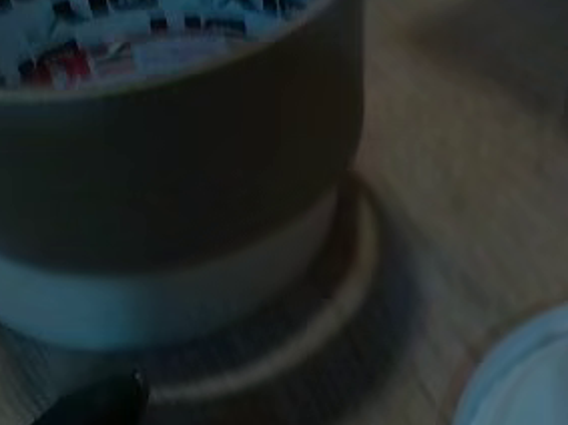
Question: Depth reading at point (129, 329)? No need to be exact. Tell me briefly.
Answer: About 13 cm from the camera.

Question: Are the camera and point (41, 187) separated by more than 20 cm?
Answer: No

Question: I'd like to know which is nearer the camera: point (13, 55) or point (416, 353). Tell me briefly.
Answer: Point (416, 353), I think.

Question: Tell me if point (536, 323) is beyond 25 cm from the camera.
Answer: No

